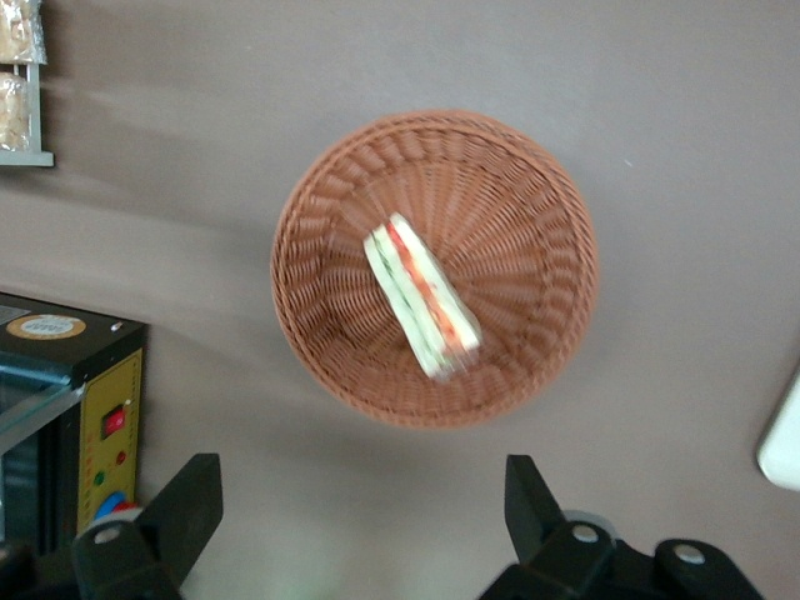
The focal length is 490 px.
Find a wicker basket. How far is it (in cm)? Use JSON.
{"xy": [498, 211], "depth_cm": 45.6}
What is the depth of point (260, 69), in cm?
44.2
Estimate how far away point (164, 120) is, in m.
0.458
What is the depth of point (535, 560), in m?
0.095
